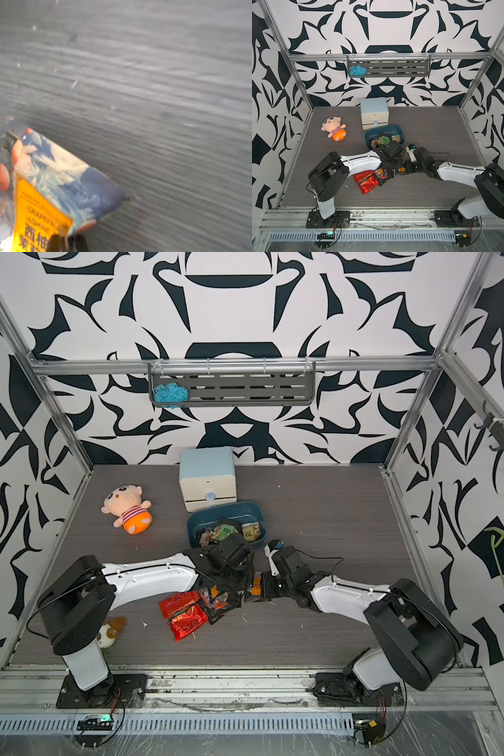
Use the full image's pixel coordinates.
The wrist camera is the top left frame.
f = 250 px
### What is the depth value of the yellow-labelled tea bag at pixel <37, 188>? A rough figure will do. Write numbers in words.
Ten centimetres.

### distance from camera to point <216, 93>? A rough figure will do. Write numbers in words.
Eleven centimetres.

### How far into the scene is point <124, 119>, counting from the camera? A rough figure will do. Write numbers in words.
Eleven centimetres.

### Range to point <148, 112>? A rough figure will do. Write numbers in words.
Eleven centimetres.

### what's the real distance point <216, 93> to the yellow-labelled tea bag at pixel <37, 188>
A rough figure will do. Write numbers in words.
Eight centimetres.

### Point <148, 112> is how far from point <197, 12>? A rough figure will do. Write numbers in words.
Four centimetres.

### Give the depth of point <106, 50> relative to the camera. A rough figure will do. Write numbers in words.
Eleven centimetres.

